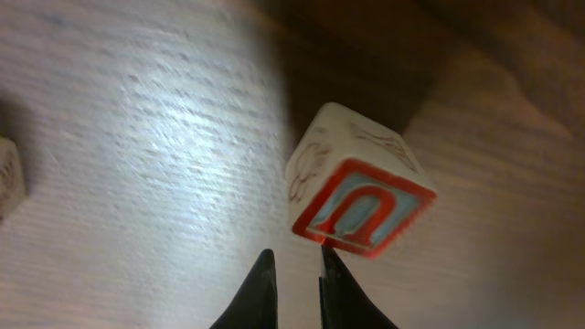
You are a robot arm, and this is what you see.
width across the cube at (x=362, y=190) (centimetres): 4
